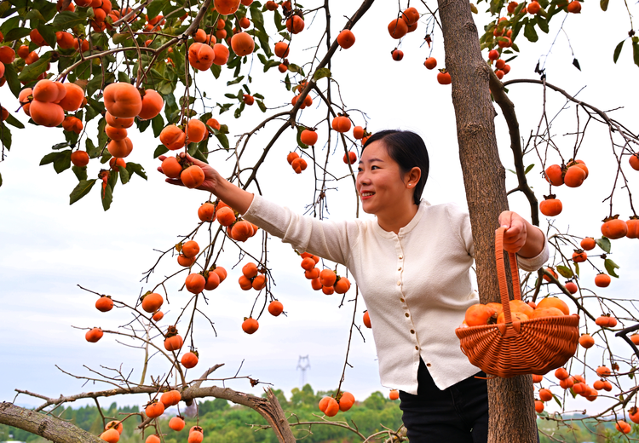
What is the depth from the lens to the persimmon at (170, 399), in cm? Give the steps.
Opposite edges: (160, 401), (180, 394)
Physical span across the line of sight ≈ 9.1 cm
Span in pixels = sqrt((180 - 160)^2 + (401 - 394)^2) = 21 px
Focal length ≈ 470 px
Depth = focal length * physical span / span in pixels = 470 * 9.1 / 21 = 203.7 cm
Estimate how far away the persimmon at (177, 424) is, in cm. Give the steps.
Opposite edges: (168, 423), (185, 423)
Physical span across the line of sight ≈ 7.9 cm
Span in pixels = 185 - 168 = 17 px
Depth = focal length * physical span / span in pixels = 470 * 7.9 / 17 = 218.4 cm
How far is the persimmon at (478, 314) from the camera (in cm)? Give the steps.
Opposite edges: (465, 314), (495, 314)
Physical span across the line of sight ≈ 6.5 cm
Span in pixels = 495 - 465 = 30 px
Depth = focal length * physical span / span in pixels = 470 * 6.5 / 30 = 101.8 cm
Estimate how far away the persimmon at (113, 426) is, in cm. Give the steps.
Opposite edges: (105, 425), (122, 430)
Physical span across the line of sight ≈ 8.2 cm
Span in pixels = sqrt((122 - 105)^2 + (430 - 425)^2) = 18 px
Depth = focal length * physical span / span in pixels = 470 * 8.2 / 18 = 214.1 cm
